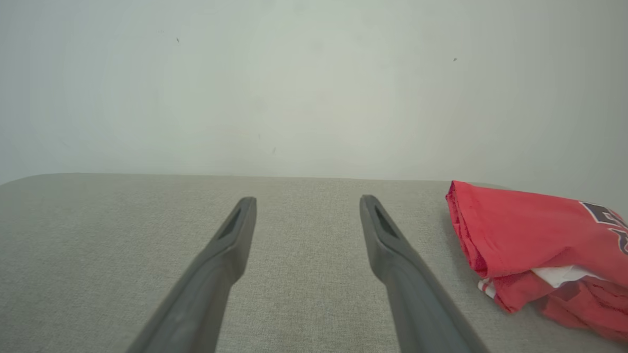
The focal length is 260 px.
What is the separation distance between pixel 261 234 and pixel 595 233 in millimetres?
335

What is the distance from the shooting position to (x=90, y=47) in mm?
571

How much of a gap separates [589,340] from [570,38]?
551 millimetres

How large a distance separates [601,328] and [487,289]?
9.0 centimetres

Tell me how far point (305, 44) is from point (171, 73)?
29.8 centimetres

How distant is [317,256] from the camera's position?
280mm

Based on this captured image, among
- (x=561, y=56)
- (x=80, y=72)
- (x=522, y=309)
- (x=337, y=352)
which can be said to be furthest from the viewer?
(x=80, y=72)

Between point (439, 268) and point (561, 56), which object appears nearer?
point (439, 268)

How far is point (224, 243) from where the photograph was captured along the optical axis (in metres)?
0.082

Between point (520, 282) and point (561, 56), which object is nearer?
point (520, 282)

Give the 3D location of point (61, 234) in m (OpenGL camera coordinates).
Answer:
(-0.324, -0.074, -0.318)

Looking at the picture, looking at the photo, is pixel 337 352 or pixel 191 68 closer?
pixel 337 352

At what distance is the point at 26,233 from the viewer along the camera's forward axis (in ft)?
1.055

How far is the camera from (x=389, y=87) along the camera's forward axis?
1.802ft

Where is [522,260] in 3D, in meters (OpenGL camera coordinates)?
(0.172, -0.069, -0.203)

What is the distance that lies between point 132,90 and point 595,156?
3.484 ft

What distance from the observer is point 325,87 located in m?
0.561

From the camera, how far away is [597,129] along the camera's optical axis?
0.535 m

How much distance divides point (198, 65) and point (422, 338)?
2.093ft

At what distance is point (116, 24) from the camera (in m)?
0.549

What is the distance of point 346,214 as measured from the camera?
0.356 metres

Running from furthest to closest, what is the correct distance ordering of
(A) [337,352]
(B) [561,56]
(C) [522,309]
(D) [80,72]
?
(D) [80,72], (B) [561,56], (C) [522,309], (A) [337,352]

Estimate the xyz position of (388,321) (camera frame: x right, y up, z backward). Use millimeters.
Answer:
(64, -125, -213)
